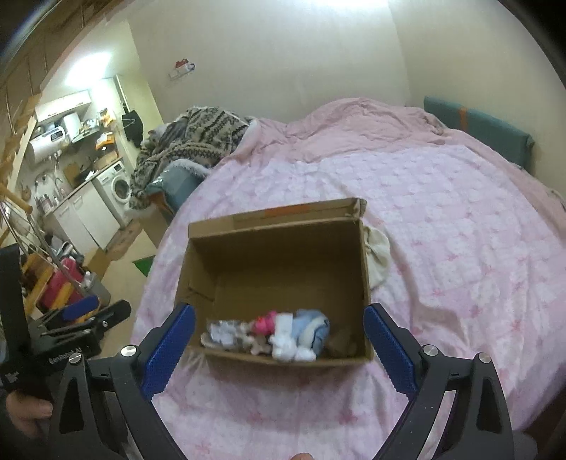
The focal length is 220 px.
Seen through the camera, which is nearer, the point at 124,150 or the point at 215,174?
the point at 215,174

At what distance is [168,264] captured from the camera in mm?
501

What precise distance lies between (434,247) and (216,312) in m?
0.456

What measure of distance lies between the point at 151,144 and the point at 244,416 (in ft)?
4.144

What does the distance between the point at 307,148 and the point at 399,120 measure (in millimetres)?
603

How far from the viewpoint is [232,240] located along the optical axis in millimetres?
353

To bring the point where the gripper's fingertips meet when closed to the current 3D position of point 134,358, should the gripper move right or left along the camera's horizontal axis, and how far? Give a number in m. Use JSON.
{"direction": "left", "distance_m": 0.057}

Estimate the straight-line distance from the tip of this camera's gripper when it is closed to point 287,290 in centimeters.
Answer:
24.4

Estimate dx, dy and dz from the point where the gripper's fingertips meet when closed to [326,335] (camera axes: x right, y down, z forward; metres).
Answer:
(0.060, 0.086, 0.147)

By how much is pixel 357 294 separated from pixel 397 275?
104 millimetres

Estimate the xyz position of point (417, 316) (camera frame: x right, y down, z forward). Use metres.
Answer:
(0.225, 0.116, 0.297)

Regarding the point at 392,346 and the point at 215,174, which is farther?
the point at 215,174

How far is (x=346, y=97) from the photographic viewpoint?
135.6 cm

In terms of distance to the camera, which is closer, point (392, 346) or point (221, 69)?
point (392, 346)

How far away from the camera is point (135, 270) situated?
1530 millimetres

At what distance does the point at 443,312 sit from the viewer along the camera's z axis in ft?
0.881

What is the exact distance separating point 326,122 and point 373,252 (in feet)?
3.961

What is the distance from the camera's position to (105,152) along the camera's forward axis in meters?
2.055

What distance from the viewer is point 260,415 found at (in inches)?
9.45

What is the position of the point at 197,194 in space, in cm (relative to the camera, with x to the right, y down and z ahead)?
(-28.1, -17.4, 68.1)

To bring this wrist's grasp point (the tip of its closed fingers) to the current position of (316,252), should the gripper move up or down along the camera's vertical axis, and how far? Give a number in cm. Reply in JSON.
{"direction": "up", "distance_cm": 2.5}

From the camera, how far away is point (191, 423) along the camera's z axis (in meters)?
0.235

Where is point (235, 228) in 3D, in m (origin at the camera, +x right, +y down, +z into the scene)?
(-0.113, -0.042, 0.524)

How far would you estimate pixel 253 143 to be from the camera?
1.035m

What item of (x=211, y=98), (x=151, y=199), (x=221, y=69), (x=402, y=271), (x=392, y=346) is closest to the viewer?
(x=392, y=346)

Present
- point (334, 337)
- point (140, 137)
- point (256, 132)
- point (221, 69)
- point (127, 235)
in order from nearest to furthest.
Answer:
1. point (334, 337)
2. point (256, 132)
3. point (221, 69)
4. point (127, 235)
5. point (140, 137)

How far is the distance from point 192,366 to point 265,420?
164 millimetres
